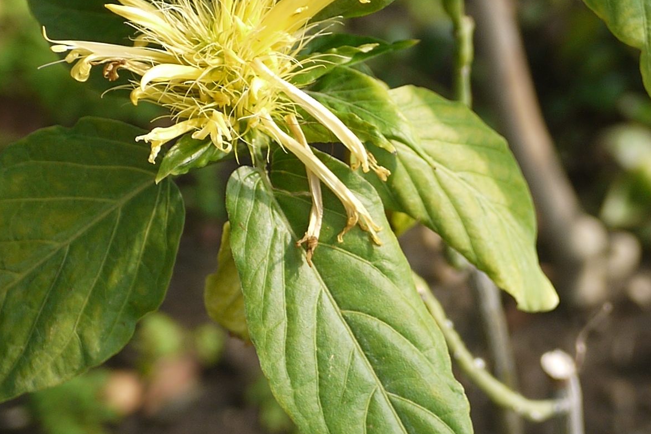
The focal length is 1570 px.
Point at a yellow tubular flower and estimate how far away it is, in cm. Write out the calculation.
Pixel: (240, 66)
Endpoints: (108, 4), (382, 172)
Apparent size = √((382 - 108)² + (172 - 4)²) = 321 px
True size ≈ 6.8 cm
Depth = focal length · true size / apparent size = 1570 · 6.8 / 321 = 33.3 cm
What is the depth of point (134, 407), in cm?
89.2
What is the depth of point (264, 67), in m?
0.333
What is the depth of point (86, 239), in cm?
33.9
